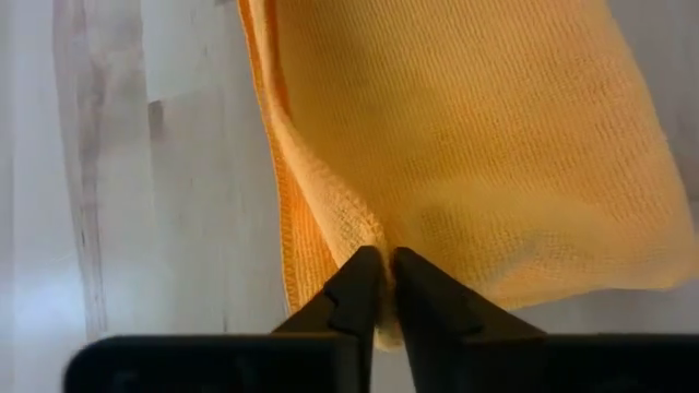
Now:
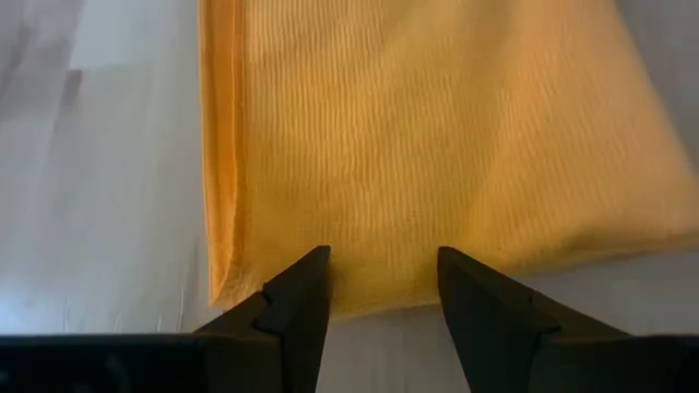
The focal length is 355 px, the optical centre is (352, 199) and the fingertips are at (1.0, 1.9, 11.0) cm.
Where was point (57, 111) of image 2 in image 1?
[150, 143]
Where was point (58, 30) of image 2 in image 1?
[128, 62]
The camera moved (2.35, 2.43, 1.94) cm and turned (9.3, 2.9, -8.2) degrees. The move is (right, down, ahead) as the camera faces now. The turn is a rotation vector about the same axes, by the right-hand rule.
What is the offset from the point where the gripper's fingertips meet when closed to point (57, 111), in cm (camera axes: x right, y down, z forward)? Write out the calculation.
In image 1: (150, 143)
Lens distortion: small
Corrected for the turn = (150, 143) rotated by (-9.3, -2.9, 8.2) degrees = (136, 170)
Disparity in x = 136 - 57 = 79 px
Pixels from centre = 136 - 352 = -216 px
Depth = (focal length * move right - pixels from centre * move ahead) / disparity = (355 * 2.35 - (-216) * 1.94) / 79 = (834.25 - (-419.04)) / 79 = 1253.29 / 79 = 15.9 cm
Right of the camera: about -13.4 cm
Down from the camera: about -4.0 cm
From the fingertips = (right, down, depth) - fingertips = (-13.4, -4.0, 15.9) - (1.0, 1.9, 11.0) = (-14.4, -5.9, 4.9) cm
Between the fingers? no
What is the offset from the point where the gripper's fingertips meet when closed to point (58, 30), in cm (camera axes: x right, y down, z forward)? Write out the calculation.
In image 1: (128, 62)
Lens distortion: small
Corrected for the turn = (128, 62) rotated by (-9.3, -2.9, 8.2) degrees = (133, 91)
Disparity in x = 133 - 58 = 75 px
Pixels from centre = 133 - 352 = -219 px
Depth = (focal length * move right - pixels from centre * move ahead) / disparity = (355 * 2.35 - (-219) * 1.94) / 75 = (834.25 - (-424.86)) / 75 = 1259.11 / 75 = 16.8 cm
Right of the camera: about -14.1 cm
Down from the camera: about -8.2 cm
From the fingertips = (right, down, depth) - fingertips = (-14.1, -8.2, 16.8) - (1.0, 1.9, 11.0) = (-15.1, -10.1, 5.8) cm
Between the fingers? no
